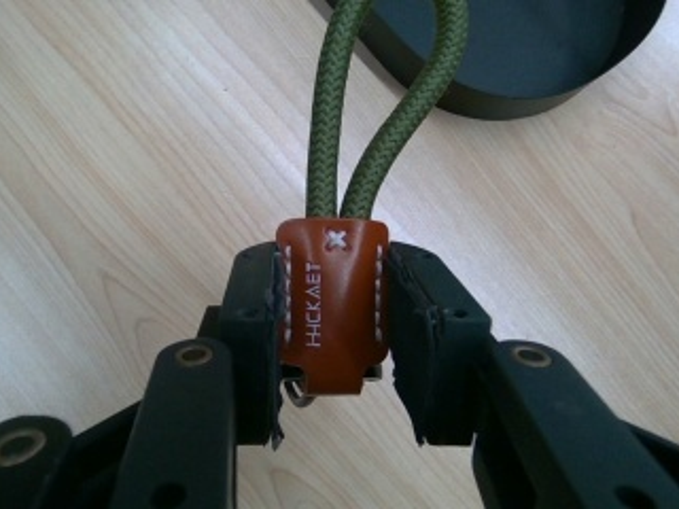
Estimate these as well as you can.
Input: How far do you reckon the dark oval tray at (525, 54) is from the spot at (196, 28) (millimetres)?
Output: About 178 mm
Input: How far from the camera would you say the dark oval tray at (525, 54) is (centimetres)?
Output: About 25.8 cm
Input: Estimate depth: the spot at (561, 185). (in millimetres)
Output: About 256 mm
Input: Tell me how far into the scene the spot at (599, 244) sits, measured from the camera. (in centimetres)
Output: About 25.6 cm
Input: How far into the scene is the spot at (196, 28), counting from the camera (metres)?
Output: About 0.241 m
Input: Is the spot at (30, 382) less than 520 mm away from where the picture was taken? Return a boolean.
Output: True
